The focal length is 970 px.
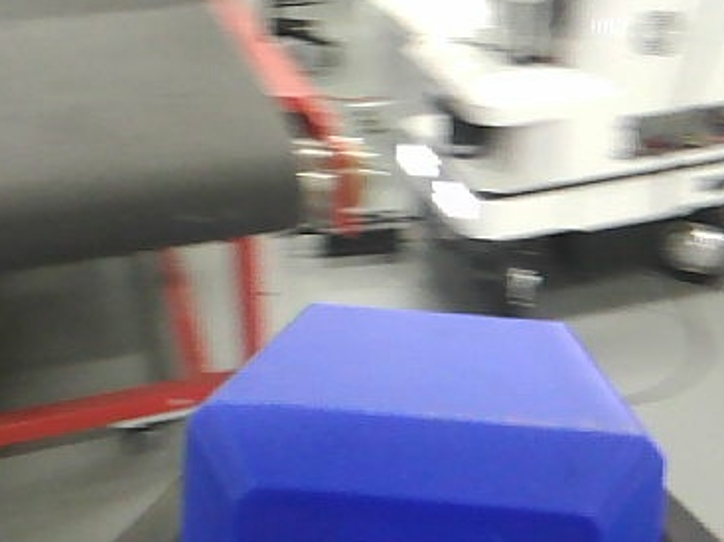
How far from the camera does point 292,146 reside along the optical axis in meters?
0.96

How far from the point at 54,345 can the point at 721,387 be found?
139.4cm

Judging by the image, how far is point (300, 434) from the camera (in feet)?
0.29

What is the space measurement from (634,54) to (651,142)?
206mm

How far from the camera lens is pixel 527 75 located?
1981 millimetres

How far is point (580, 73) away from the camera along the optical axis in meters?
1.98

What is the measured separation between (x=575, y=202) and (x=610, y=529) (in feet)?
6.60

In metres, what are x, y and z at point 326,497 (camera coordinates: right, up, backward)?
(-0.003, -0.020, -0.086)

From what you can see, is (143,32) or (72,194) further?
(143,32)

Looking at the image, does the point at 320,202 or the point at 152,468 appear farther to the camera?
the point at 152,468

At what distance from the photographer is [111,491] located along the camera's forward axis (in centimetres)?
172.3

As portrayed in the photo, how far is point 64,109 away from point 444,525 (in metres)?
1.02

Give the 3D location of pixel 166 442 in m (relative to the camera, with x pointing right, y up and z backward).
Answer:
(-0.358, -0.318, -1.831)

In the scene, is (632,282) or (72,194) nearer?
(72,194)

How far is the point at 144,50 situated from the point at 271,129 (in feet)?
1.03

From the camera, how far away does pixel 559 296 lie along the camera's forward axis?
230.0 centimetres

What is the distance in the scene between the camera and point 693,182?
2117 millimetres

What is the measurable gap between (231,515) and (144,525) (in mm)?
22

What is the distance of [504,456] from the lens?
3.45 inches

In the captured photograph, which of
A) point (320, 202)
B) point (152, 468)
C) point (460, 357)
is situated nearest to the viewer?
point (460, 357)

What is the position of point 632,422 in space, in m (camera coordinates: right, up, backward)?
(0.026, -0.014, -0.092)

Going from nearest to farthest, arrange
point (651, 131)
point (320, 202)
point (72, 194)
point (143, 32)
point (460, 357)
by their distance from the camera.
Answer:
point (460, 357), point (72, 194), point (320, 202), point (143, 32), point (651, 131)

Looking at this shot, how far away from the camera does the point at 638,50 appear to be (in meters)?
1.94
